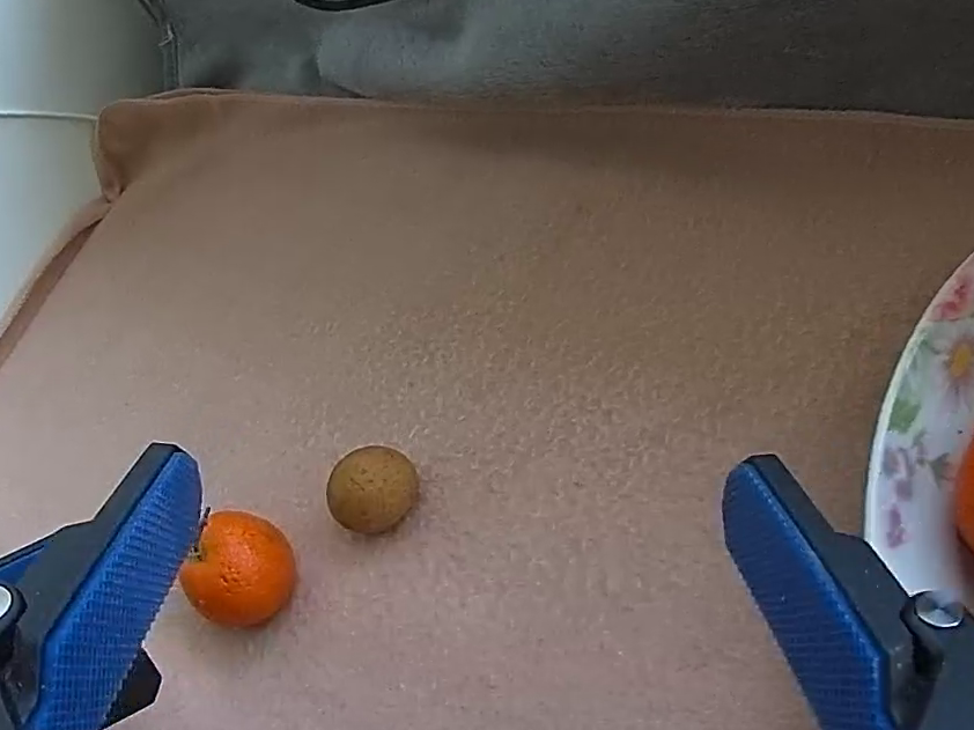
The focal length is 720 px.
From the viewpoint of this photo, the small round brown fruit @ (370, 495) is 19.5 cm away.
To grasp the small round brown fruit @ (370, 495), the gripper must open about 2.7 cm.
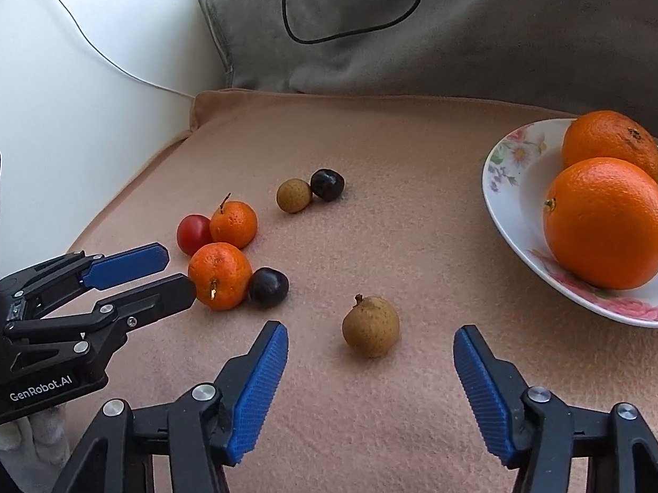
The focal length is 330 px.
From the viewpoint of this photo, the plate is 19.8 cm away.
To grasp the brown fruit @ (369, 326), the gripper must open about 2.6 cm.
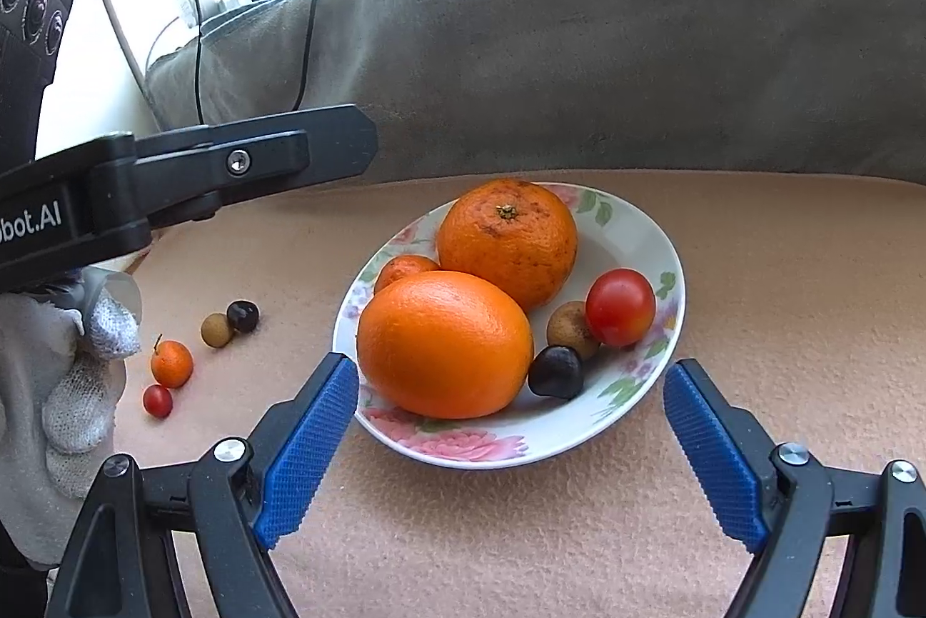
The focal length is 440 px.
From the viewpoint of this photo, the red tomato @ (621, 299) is 17.5 cm away.
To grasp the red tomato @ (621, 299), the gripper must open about 2.9 cm.
